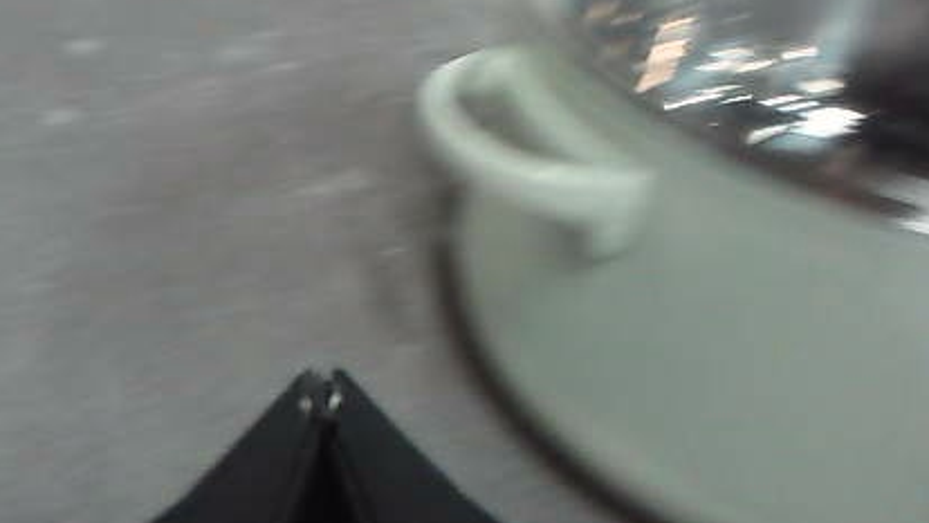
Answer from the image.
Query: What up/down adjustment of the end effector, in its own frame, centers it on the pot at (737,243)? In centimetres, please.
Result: down by 2.2 cm
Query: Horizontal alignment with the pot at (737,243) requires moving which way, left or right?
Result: right
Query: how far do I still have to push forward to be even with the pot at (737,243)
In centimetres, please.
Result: about 10.6 cm
